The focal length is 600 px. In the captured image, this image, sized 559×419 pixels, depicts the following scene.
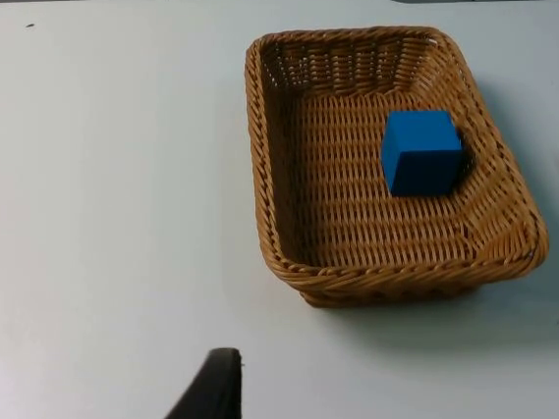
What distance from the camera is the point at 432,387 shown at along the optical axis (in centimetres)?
41.8

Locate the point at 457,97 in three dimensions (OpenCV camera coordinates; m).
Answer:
(0.158, -0.099, 0.542)

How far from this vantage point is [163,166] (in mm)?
559

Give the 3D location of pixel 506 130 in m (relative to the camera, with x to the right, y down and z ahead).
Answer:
(0.220, -0.076, 0.593)

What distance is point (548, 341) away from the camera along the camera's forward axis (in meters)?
0.442

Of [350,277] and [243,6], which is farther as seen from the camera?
[243,6]

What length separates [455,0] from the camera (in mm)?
819

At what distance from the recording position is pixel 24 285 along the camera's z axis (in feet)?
1.547

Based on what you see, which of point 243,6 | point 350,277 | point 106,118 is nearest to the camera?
point 350,277

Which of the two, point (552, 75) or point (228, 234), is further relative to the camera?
point (552, 75)

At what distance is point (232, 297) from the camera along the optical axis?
465 millimetres

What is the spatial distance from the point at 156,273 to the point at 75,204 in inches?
4.28

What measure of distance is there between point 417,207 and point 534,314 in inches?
4.84

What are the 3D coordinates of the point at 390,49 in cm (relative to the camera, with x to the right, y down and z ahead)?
(10.9, -15.7, 59.7)

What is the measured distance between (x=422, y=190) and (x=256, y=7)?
0.355 metres

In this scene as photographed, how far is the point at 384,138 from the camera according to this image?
530 mm

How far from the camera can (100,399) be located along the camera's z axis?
41.0cm

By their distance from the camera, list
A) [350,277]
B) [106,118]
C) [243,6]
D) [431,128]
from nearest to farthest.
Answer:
1. [350,277]
2. [431,128]
3. [106,118]
4. [243,6]

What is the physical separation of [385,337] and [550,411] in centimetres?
11.7

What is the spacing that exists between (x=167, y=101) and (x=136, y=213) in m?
0.152

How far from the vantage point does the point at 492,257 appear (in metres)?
0.449

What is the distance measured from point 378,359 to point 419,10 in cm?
47.2

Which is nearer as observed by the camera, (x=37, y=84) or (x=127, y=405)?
(x=127, y=405)
